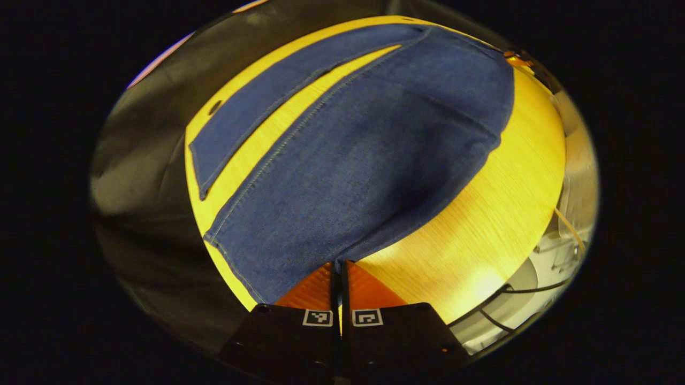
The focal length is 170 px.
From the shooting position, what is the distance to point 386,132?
0.145m

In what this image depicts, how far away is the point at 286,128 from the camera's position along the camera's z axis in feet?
0.602

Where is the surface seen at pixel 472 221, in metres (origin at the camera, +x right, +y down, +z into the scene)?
(0.111, 0.023, 0.114)

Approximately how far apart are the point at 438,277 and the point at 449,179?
0.308 ft

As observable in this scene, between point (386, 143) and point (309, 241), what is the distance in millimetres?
122

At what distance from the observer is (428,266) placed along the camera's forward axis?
117 mm

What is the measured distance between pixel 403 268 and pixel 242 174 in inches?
8.37

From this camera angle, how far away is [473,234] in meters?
0.111

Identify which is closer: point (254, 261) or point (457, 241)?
point (457, 241)

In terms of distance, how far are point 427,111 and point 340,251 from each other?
174 millimetres

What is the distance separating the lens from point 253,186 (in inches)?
6.87

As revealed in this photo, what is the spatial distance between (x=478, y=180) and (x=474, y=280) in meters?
0.104

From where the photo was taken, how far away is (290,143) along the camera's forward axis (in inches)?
6.78

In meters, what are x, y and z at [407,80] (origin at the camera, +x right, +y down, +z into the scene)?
(0.079, -0.160, 0.150)

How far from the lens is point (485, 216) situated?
0.110 meters

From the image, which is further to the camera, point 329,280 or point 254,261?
point 254,261

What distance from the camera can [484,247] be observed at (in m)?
0.105

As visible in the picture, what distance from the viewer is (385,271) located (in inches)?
4.97

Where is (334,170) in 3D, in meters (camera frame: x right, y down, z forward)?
(-0.007, -0.026, 0.152)

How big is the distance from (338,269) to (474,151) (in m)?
0.172
